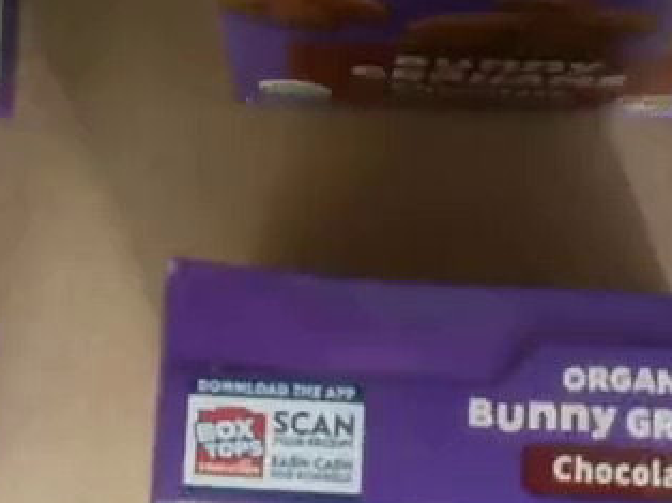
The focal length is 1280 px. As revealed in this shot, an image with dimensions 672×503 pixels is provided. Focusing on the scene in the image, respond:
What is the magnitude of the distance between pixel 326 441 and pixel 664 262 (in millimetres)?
233

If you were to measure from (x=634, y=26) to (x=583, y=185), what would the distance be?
109 mm

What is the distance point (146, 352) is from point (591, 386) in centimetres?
22.0

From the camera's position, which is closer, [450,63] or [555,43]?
[555,43]

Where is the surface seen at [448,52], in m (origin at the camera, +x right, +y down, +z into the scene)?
(0.028, -0.049, 0.314)

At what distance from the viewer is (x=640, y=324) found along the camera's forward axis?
7.32 inches

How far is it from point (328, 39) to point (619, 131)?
0.405 feet

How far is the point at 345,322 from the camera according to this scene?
184 mm

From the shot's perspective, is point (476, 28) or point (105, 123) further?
point (105, 123)

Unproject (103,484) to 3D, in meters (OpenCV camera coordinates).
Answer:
(-0.068, 0.068, 0.381)

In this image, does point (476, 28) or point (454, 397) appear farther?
point (476, 28)

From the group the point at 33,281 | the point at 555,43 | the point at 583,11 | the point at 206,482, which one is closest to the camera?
the point at 206,482

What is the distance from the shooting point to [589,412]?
0.602 feet

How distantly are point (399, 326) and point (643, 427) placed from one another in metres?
0.037

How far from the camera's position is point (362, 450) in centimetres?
18.2

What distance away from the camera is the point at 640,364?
184mm

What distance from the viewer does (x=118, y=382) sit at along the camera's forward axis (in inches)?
15.04

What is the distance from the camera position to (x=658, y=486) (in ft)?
0.600

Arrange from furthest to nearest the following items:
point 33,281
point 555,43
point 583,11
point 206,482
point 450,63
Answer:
1. point 33,281
2. point 450,63
3. point 555,43
4. point 583,11
5. point 206,482

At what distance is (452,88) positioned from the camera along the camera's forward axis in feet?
1.164

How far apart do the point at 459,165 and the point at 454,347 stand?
0.691ft

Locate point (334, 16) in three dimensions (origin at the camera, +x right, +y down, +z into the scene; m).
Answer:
(0.000, -0.053, 0.287)

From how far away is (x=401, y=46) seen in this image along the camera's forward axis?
12.15 inches
